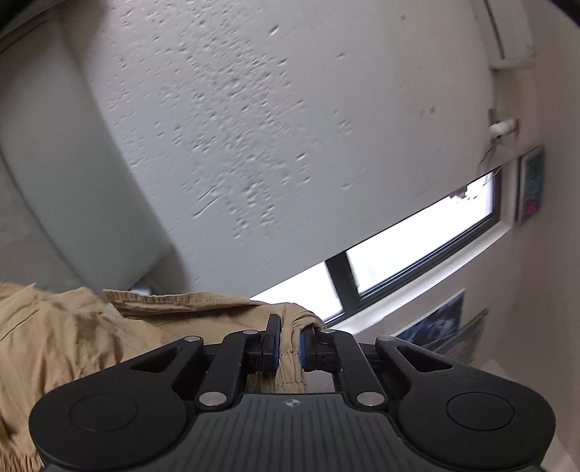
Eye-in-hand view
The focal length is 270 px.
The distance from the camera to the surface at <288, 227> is 90.3 centimetres.
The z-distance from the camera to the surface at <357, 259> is 118.0 centimetres.
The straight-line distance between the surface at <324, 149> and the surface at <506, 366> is 294.4 centimetres.
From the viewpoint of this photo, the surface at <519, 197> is 111.8 centimetres away.
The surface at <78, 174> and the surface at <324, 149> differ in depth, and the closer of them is the surface at <78, 174>.
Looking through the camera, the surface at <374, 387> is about 6.4 centimetres away.
